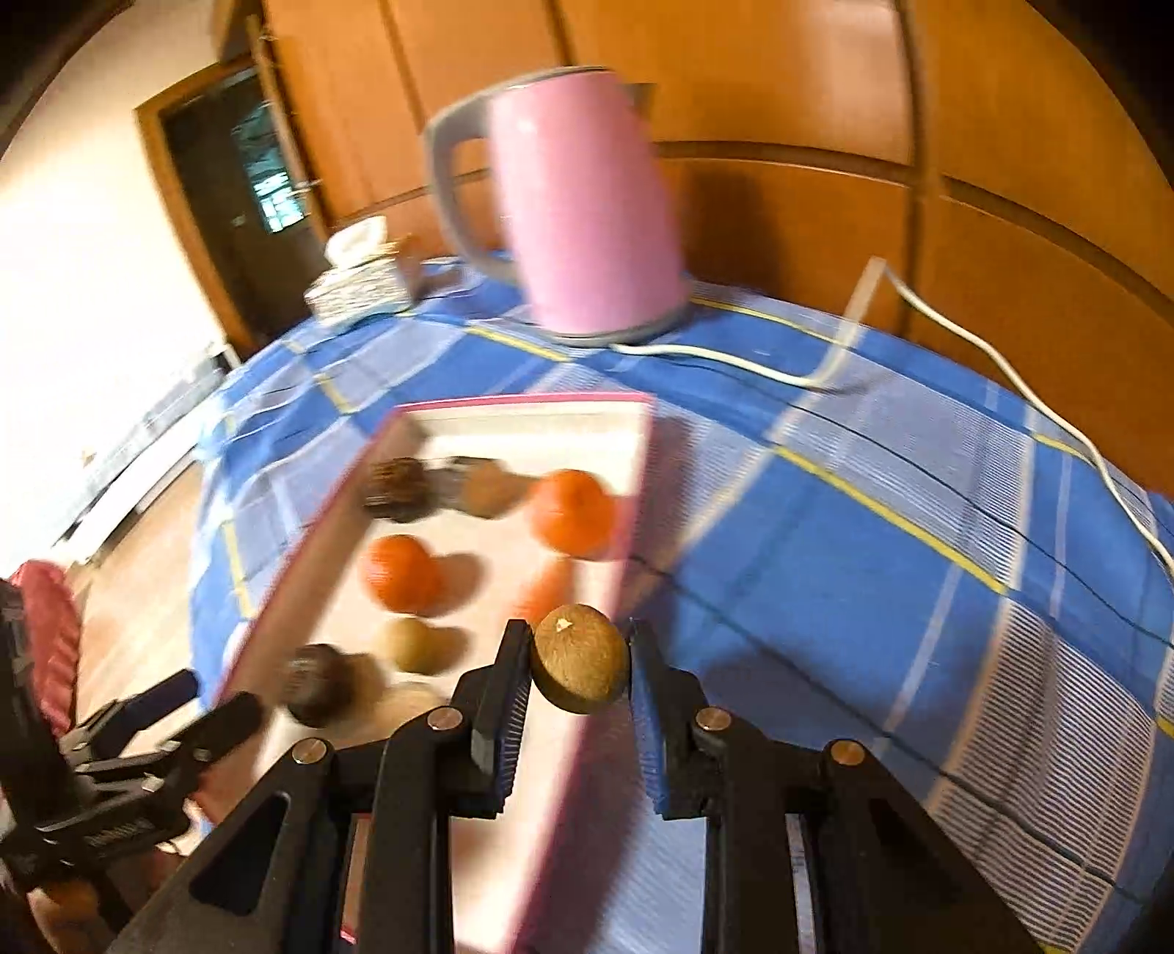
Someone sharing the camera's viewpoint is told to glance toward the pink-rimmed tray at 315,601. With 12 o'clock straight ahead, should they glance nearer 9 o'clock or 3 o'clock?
9 o'clock
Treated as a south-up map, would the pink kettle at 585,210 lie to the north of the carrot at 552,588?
no
